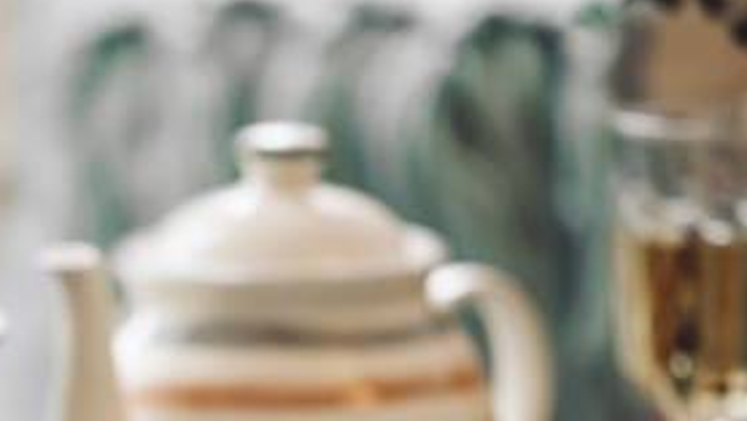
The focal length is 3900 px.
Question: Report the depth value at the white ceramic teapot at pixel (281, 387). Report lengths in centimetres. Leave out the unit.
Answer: 150.6

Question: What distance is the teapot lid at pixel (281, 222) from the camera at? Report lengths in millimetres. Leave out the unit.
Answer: 1523

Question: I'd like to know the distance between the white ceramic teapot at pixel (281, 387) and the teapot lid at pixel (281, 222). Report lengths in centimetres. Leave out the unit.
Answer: 6.7

